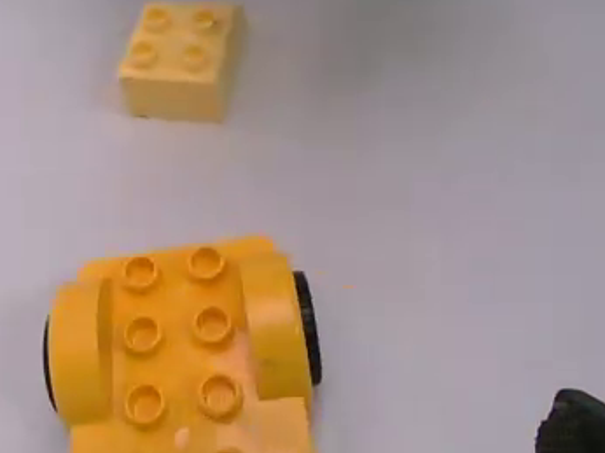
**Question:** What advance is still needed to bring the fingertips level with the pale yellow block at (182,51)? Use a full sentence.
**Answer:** The gripper's remaining advance to be level with the pale yellow block at (182,51) is 13.6cm.

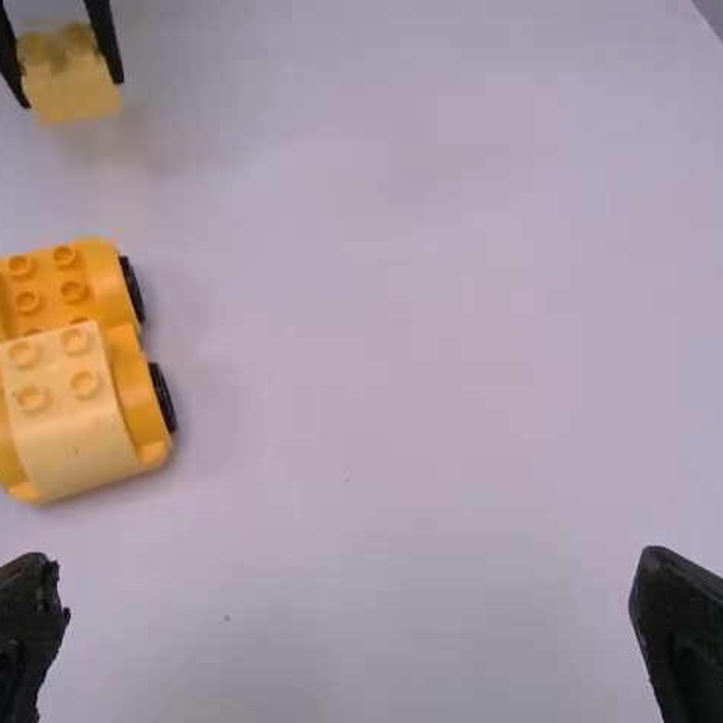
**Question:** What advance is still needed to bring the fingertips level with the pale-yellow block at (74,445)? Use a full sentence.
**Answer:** The gripper's remaining advance to be level with the pale-yellow block at (74,445) is 8.4cm.

